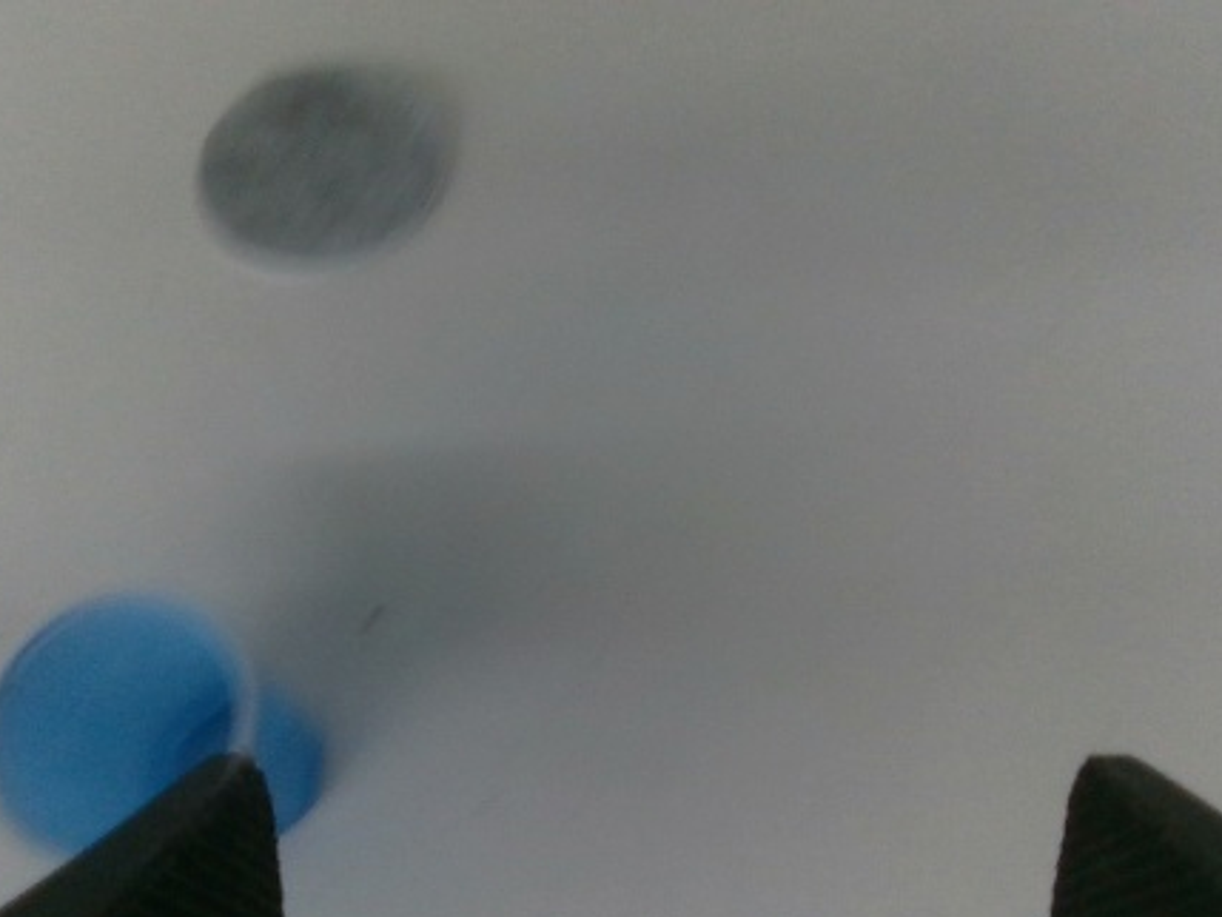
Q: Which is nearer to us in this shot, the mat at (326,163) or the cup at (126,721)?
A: the cup
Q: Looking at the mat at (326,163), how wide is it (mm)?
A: 96 mm
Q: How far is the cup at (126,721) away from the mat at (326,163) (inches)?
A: 8.4 in
